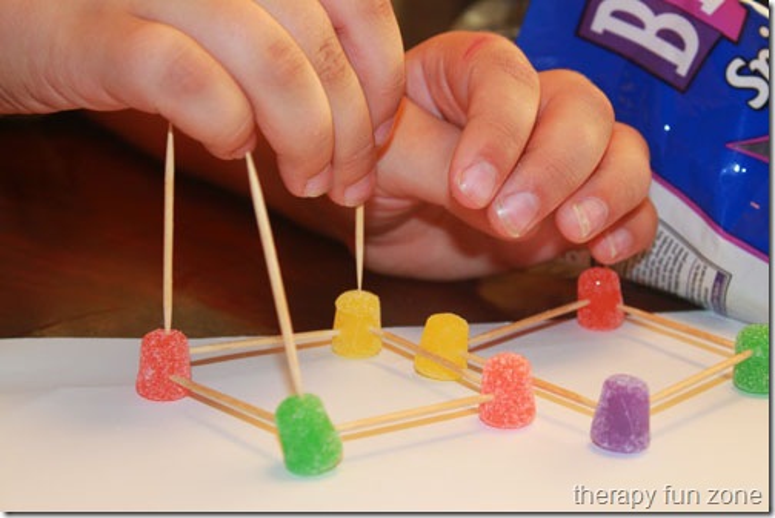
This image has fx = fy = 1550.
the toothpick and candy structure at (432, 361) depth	42.6 cm
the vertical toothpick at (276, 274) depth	36.4 cm
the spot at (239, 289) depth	48.5 cm
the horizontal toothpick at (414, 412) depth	39.1 cm
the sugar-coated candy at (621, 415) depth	38.3 cm
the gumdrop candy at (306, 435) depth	36.4 cm
